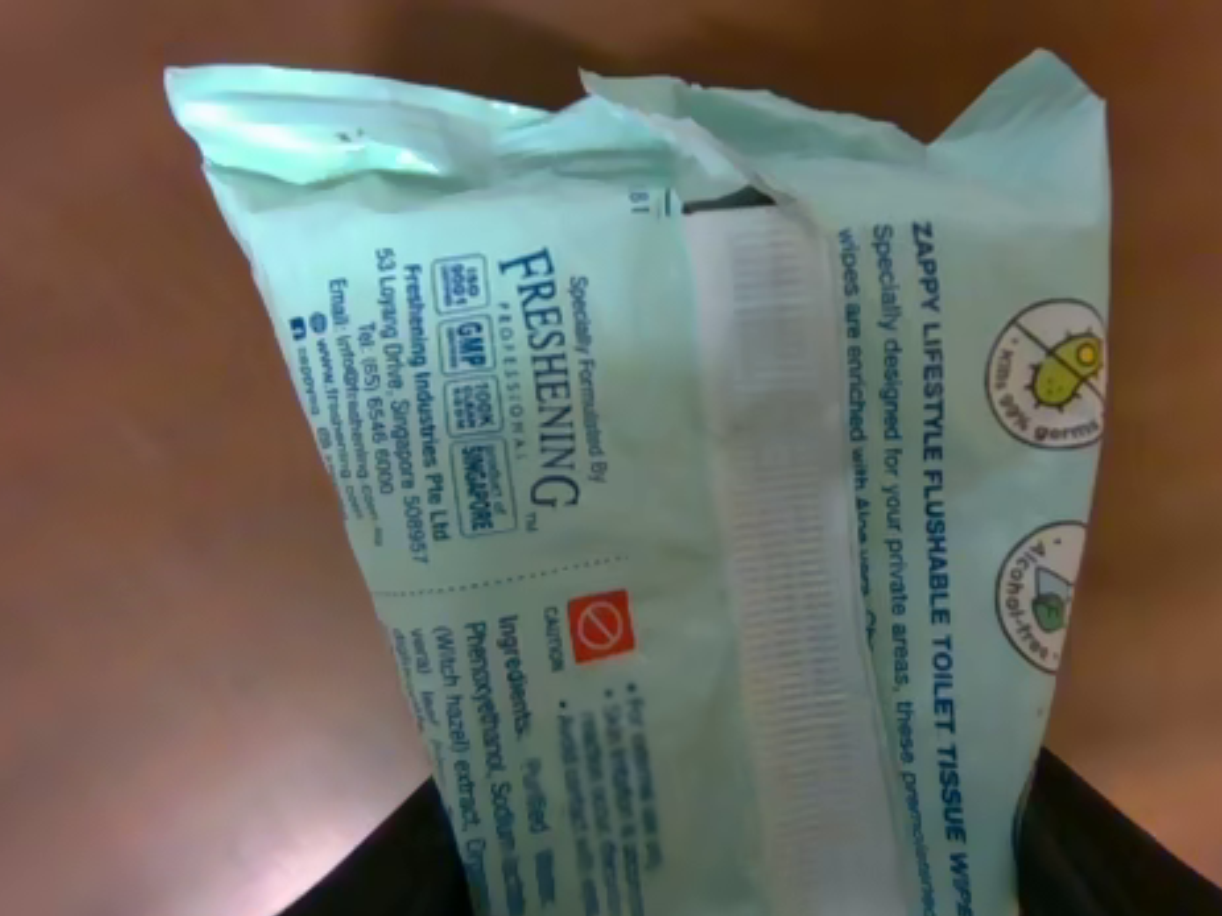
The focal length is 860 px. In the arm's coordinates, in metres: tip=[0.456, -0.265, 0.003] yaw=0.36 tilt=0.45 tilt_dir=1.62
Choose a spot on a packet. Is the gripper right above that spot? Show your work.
Packet: pixel (690, 320)
Going straight down, the gripper lands at: (724, 786)
Gap right in the picture ≈ -0.006 m
Gap up in the picture ≈ 0.047 m
Picture right, in the arm's axes = (cos(yaw), sin(yaw)) = (cos(0.36), sin(0.36)) = (0.936, 0.352)
Picture up, in the arm's axes = (-sin(yaw), cos(yaw)) = (-0.352, 0.936)
Move = gap right * picture right + gap up * picture up = -0.006 * (0.936, 0.352) + 0.047 * (-0.352, 0.936) = (-0.022, 0.042) m
Goal = tip + move = (0.456, -0.265) + (-0.022, 0.042) = (0.434, -0.223) m
Distance to move = sqrt((-0.022)^2 + 0.042^2) = 0.047 m
Lined up (within 0.02 m)? 0.047 >= 0.02, so no
